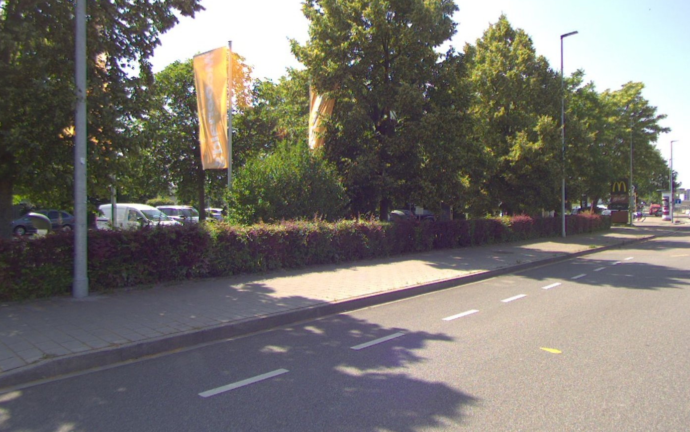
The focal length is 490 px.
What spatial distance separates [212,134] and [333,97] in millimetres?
4842

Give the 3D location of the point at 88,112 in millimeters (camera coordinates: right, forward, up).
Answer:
(-4249, 7857, 1639)

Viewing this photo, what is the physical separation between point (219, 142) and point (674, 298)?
11654 mm

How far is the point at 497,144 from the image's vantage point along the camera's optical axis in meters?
24.5

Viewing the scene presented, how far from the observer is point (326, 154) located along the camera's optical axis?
16490 mm

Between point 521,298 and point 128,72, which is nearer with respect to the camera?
point 521,298

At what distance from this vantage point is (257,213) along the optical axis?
43.5 feet

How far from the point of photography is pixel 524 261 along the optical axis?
13756mm

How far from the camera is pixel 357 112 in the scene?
50.8ft

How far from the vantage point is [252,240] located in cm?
1026

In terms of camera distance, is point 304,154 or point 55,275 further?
point 304,154

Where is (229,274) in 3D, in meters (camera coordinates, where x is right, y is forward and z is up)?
(-2.29, 9.62, -1.11)

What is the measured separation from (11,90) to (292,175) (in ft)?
24.3

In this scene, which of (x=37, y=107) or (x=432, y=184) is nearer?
(x=37, y=107)

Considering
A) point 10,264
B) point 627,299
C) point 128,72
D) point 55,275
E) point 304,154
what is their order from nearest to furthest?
point 10,264, point 55,275, point 627,299, point 128,72, point 304,154

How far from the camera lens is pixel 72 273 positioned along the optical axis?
7301mm

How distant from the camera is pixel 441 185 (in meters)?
18.8

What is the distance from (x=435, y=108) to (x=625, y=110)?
44.2m

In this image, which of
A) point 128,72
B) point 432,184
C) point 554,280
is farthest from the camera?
point 432,184

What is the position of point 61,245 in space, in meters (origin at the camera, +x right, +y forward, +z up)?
(-4.34, 7.31, -0.44)

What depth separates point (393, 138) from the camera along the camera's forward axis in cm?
1553

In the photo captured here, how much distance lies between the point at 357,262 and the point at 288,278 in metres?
2.71

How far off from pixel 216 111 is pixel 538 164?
16.3 metres
